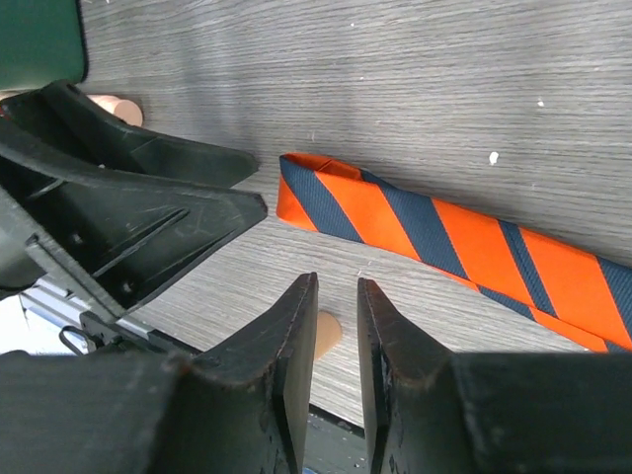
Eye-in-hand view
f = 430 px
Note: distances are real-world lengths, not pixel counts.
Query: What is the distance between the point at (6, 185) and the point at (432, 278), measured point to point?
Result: 192 mm
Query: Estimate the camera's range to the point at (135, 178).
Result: 186 mm
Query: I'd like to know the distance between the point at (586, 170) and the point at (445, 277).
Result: 84 mm
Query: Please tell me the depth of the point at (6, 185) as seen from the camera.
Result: 167 mm
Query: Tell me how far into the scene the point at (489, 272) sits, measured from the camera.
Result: 192 mm
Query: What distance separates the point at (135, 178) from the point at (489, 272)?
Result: 162 mm
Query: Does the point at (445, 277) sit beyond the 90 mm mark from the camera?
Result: yes
